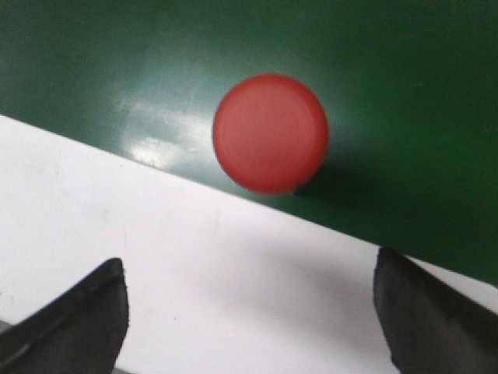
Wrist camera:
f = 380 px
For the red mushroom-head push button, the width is 2.7 cm.
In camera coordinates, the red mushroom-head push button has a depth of 8.7 cm.
